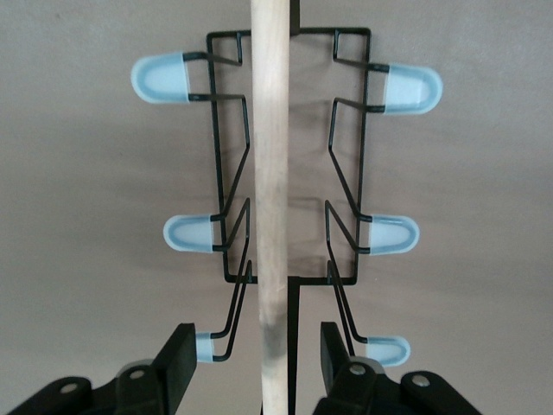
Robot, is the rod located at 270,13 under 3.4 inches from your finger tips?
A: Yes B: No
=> B
